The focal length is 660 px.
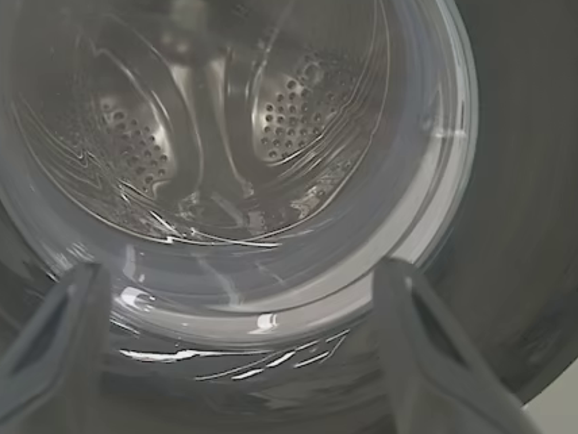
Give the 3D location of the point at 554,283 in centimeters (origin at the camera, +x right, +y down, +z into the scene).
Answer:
(15.9, 4.1, 40.6)

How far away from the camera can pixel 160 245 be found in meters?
0.509

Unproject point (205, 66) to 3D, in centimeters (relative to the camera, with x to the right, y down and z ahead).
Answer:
(-5.8, -10.4, 46.2)

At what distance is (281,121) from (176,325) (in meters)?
0.171

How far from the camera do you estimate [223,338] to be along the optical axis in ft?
1.606

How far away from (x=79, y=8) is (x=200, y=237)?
19.0 cm

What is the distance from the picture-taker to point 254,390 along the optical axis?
47.4cm

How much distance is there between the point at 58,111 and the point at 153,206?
0.100 m

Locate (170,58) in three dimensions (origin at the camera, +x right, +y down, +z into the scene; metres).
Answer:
(-0.082, -0.109, 0.457)

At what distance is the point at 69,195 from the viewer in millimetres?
481

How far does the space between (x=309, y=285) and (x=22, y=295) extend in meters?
0.211

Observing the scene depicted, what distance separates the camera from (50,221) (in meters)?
0.477

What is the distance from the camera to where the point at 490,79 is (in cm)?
39.3

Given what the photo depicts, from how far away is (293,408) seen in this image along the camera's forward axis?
0.466 metres

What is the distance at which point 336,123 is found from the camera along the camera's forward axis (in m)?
0.481

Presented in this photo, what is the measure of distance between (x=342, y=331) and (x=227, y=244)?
11.1cm

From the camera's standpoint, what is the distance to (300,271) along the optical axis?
1.679 ft

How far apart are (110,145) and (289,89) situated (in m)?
0.138
